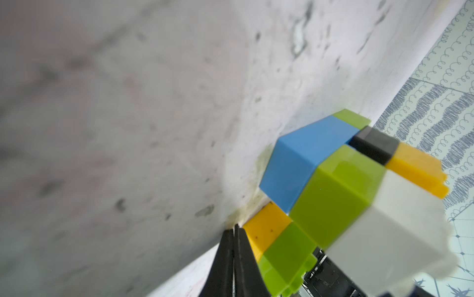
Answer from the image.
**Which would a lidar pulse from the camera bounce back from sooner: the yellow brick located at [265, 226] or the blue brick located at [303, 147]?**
the blue brick

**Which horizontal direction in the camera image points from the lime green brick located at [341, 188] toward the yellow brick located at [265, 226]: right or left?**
left

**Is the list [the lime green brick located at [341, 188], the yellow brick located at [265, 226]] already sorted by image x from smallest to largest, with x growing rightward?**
no

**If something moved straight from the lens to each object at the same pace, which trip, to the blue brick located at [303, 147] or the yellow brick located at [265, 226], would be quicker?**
the blue brick

